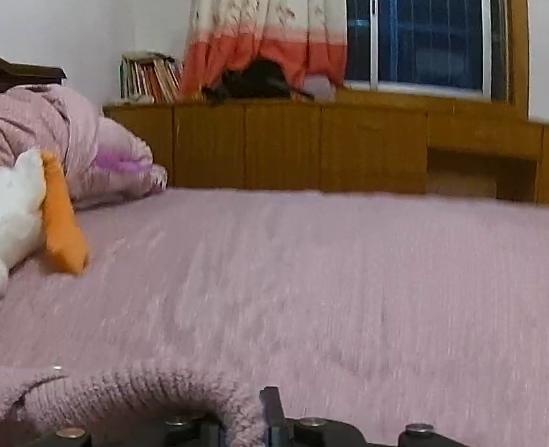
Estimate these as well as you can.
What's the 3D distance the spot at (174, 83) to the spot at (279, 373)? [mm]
2417 mm

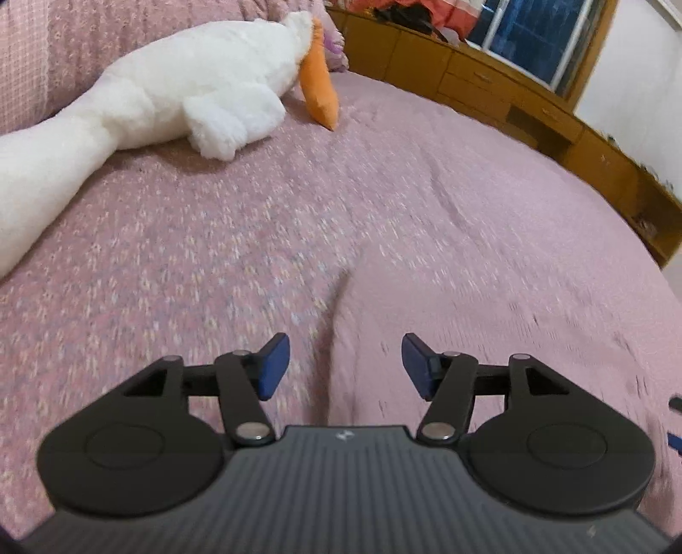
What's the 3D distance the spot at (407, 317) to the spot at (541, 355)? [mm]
165 mm

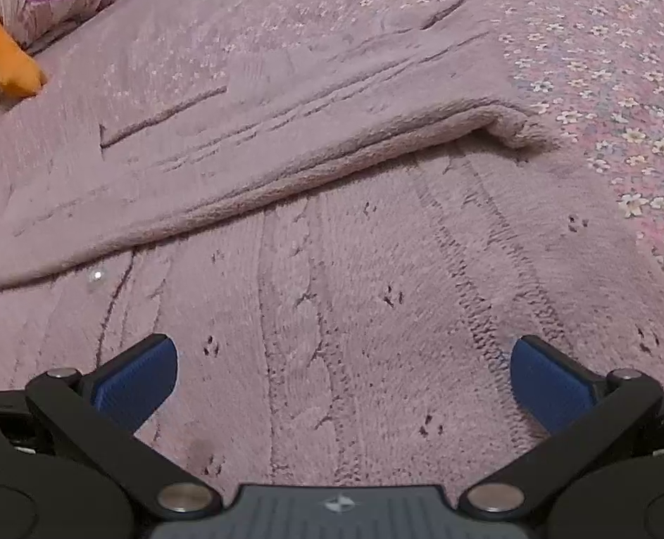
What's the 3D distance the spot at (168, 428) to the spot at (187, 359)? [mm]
28 mm

